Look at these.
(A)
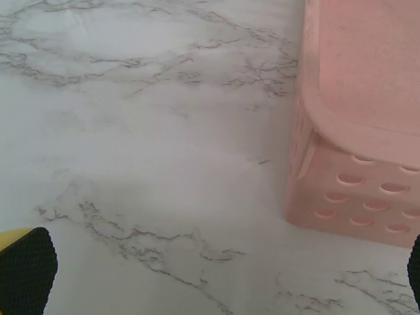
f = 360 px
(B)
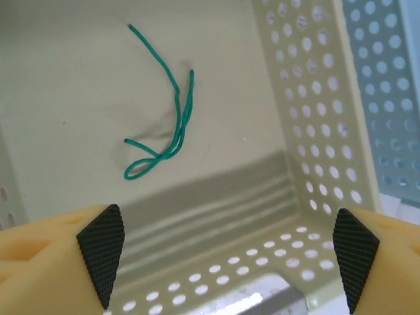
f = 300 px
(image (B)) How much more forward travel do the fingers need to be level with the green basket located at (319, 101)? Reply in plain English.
Ignoring sideways offset, the green basket located at (319, 101) is ahead of the fingertips along the approach axis by 4.7 inches.
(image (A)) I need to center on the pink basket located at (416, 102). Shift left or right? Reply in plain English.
Aligning the TCP with the pink basket located at (416, 102) requires a shift to the right.
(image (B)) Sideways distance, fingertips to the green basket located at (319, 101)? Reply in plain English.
The TCP must translate sideways to align with the green basket located at (319, 101), by 2.4 inches right.
